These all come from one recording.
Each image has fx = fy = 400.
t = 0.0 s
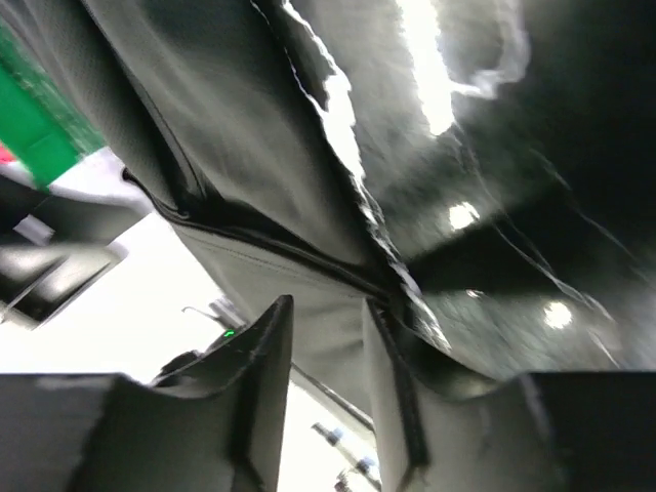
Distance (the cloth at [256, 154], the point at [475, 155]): 8 centimeters
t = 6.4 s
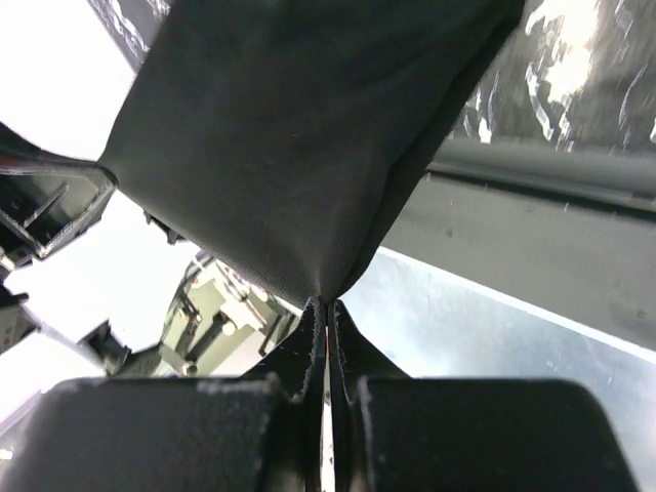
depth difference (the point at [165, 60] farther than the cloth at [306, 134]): 5 centimeters
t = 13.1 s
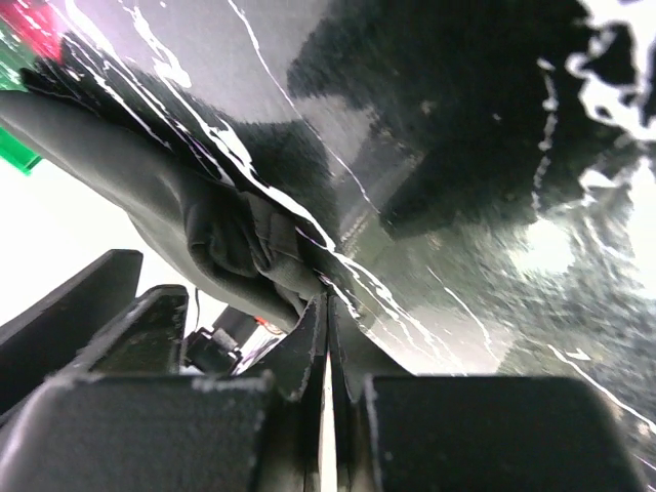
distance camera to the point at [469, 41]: 5 centimeters
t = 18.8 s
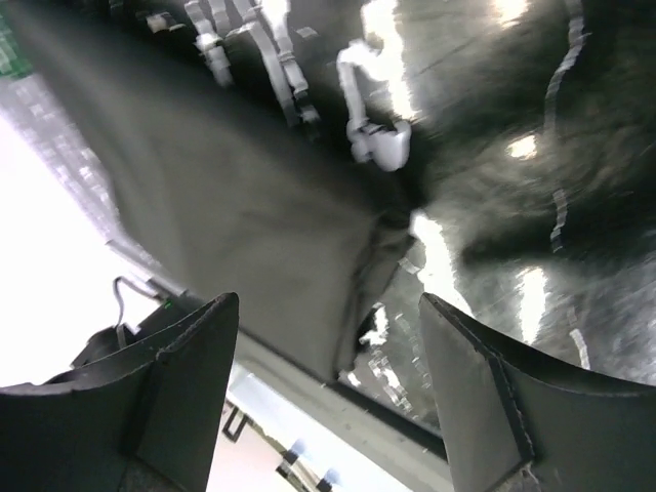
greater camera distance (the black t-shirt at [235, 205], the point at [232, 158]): The black t-shirt at [235, 205]
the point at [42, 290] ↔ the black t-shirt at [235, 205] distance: 74 centimeters
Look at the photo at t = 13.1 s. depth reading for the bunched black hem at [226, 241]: 16 centimeters
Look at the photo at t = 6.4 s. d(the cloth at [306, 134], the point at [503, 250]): 20 centimeters
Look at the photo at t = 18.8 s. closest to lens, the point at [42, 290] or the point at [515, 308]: The point at [515, 308]
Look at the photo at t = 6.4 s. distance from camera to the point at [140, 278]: 56 centimeters
